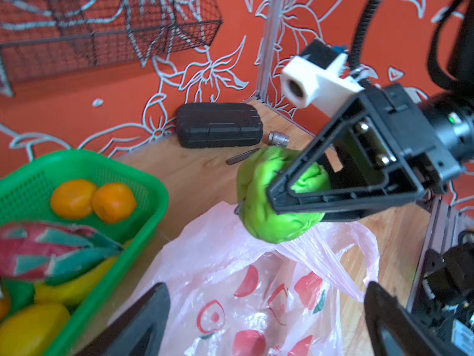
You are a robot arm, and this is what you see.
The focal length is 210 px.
Query: How far does the arm still need to advance before the fingertips are even with the round yellow fruit at (x=24, y=335)? Measure in inches.
Result: 3.5 inches
Query: sideways move needed to align with the round yellow fruit at (x=24, y=335)? Measure in inches.
Result: 11.4 inches left
